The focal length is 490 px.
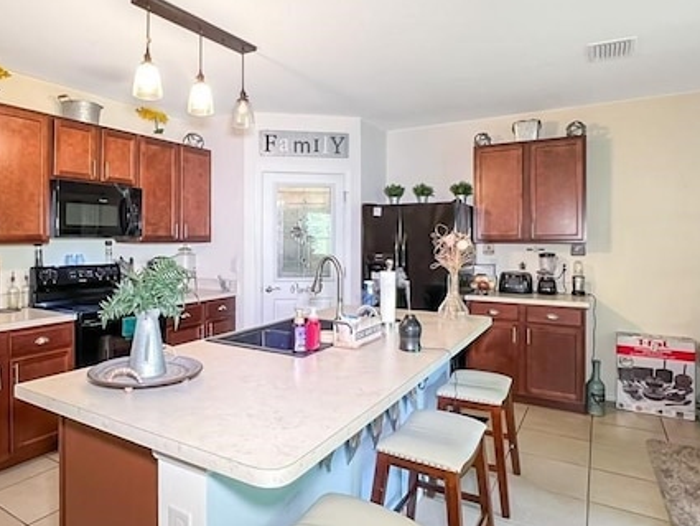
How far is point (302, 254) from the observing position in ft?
15.8

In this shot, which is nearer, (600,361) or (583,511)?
(583,511)

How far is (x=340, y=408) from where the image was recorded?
147 cm

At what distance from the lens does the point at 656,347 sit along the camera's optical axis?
14.4 feet

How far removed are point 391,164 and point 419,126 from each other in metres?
0.50

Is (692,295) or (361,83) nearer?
(361,83)

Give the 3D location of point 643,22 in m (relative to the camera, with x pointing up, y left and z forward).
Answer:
(1.33, -1.59, 2.90)

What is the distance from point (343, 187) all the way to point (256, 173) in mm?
873

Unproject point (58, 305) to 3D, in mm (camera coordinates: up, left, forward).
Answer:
(-312, 2128, 3335)

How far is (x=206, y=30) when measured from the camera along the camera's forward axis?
2605 millimetres

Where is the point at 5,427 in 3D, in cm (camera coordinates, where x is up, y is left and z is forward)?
(-100, 209, 277)

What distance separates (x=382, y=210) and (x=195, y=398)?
3.66 metres

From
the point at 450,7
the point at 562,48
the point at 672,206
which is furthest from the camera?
the point at 672,206

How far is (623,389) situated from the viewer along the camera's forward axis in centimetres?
452

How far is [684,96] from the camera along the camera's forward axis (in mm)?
4415

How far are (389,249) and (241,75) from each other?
2.21 metres

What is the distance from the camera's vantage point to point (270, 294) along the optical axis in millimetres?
4713

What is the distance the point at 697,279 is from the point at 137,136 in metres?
4.78

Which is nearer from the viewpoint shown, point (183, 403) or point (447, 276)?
point (183, 403)

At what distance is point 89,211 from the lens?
3.54 metres

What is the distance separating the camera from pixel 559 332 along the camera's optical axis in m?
4.40

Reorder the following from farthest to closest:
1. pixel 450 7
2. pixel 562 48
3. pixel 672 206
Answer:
pixel 672 206 → pixel 562 48 → pixel 450 7

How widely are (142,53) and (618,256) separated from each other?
167 inches
